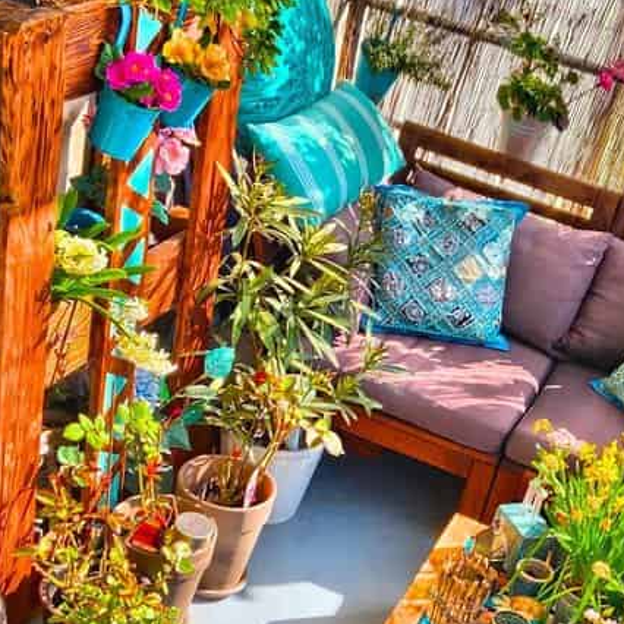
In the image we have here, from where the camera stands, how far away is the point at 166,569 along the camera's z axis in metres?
2.73

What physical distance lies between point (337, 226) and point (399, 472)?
85cm

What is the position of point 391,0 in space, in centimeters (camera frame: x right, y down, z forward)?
(29, -114, 441)

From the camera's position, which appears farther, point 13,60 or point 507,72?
point 507,72

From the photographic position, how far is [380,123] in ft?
12.7

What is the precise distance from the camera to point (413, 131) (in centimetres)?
413

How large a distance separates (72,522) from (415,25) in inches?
95.2

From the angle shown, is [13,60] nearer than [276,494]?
Yes

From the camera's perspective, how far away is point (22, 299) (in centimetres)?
243

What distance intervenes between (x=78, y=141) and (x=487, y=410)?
133 cm

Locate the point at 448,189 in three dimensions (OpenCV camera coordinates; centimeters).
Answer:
(45, -40, 394)

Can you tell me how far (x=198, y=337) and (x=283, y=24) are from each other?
91 cm

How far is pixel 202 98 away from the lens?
2.57 metres

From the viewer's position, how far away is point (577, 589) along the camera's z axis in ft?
8.54

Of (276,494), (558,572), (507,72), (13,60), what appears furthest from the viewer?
(507,72)

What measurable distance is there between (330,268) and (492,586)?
94 centimetres

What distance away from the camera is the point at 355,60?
15.0 ft

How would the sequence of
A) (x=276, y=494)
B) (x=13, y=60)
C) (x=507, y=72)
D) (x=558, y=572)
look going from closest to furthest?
1. (x=13, y=60)
2. (x=558, y=572)
3. (x=276, y=494)
4. (x=507, y=72)

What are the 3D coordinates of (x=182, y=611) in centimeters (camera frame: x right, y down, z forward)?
(-30, 71, 291)

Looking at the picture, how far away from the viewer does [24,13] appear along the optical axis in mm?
2211

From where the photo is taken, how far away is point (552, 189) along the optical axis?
13.3 feet

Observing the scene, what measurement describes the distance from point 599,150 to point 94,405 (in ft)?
7.44

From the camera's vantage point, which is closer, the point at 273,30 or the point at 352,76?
the point at 273,30
